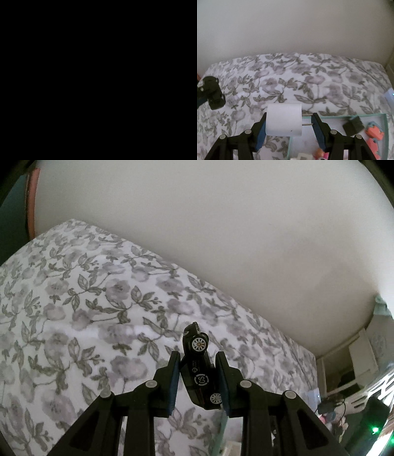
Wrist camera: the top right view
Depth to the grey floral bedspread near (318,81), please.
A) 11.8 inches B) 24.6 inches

A

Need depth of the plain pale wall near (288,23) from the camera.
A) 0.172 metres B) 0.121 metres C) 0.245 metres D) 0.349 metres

D

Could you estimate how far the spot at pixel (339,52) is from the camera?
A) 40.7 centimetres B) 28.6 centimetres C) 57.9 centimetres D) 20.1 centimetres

A

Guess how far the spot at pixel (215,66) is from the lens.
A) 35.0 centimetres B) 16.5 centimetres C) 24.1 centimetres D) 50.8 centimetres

D

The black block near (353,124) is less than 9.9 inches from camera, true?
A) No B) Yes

B

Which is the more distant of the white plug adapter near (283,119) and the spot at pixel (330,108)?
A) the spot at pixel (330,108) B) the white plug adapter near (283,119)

A

